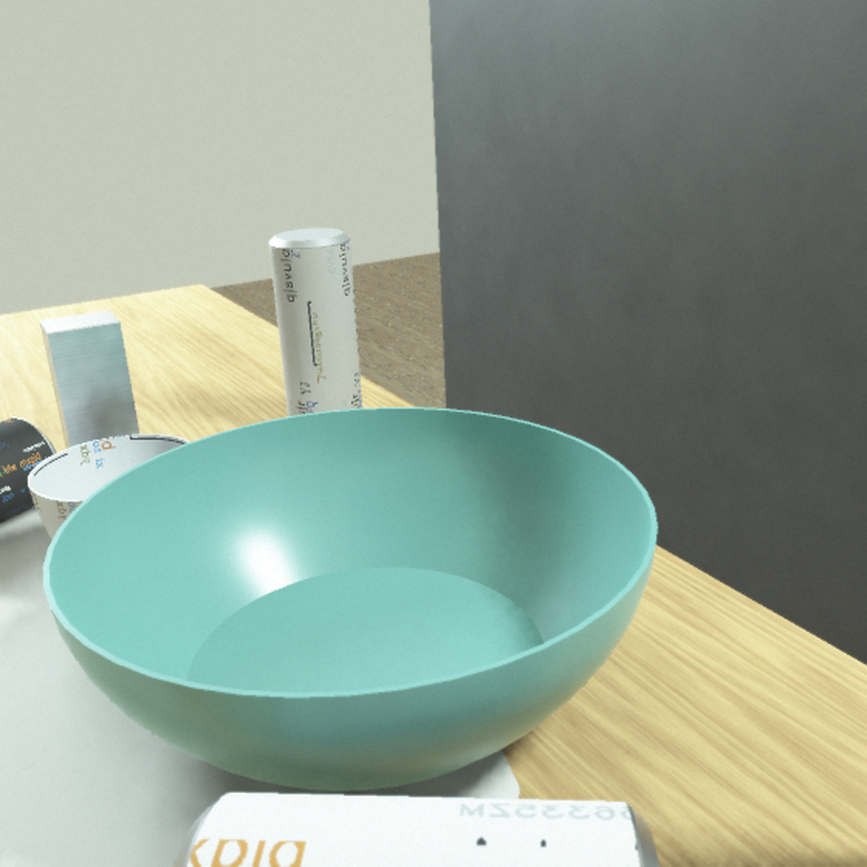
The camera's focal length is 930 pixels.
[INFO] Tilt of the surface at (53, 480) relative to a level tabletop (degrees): 82°
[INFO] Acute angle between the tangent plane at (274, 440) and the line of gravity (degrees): 9°
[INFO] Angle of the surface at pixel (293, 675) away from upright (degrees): 90°
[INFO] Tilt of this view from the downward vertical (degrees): 68°
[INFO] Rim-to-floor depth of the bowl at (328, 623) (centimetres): 6.8 cm
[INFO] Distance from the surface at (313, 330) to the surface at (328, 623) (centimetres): 25.4 cm
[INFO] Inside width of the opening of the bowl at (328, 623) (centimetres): 22.4 cm
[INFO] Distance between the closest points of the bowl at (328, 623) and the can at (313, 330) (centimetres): 16.0 cm
